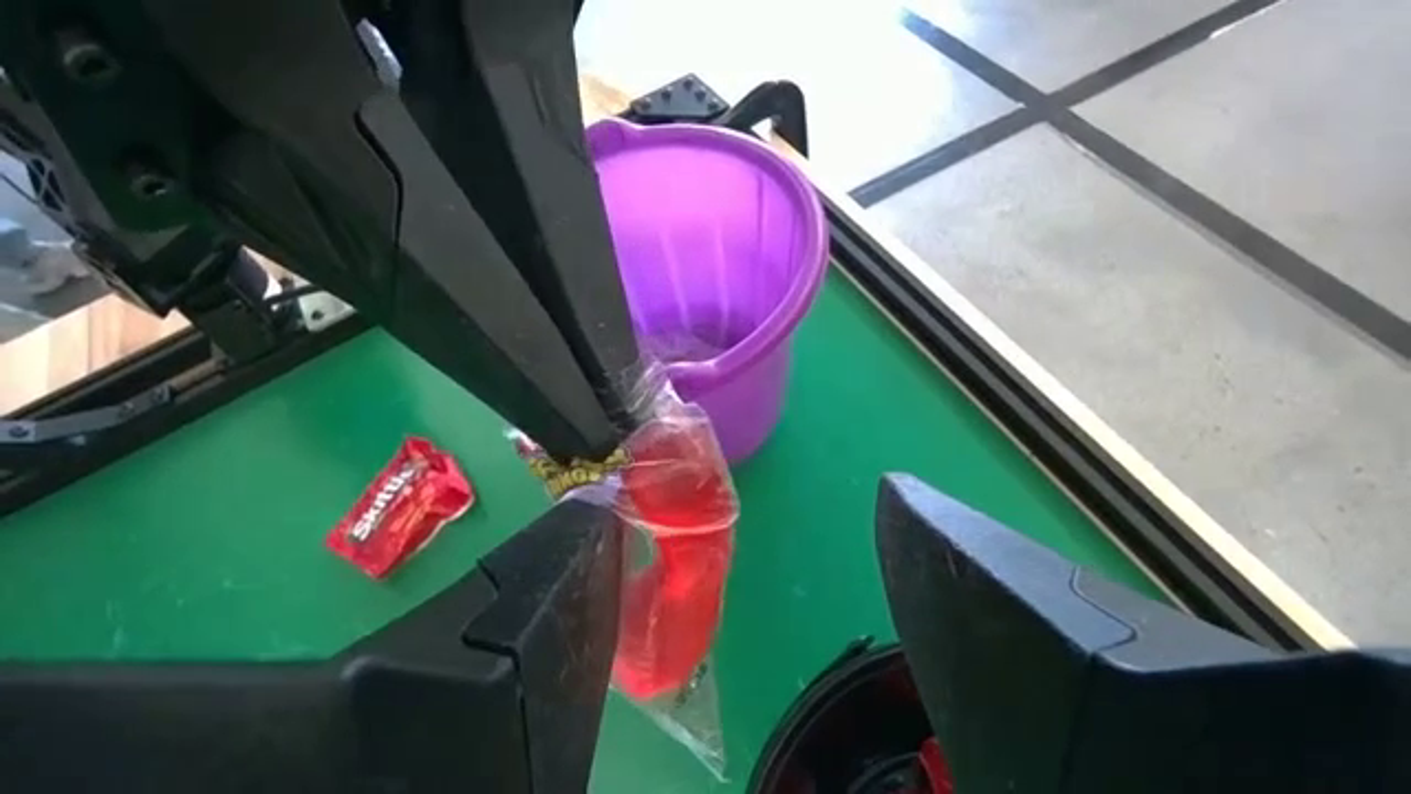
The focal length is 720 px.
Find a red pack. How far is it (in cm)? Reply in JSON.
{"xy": [419, 495], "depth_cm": 40.9}
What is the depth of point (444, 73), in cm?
9.7
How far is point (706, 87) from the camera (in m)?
0.575
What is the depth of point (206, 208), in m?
0.106
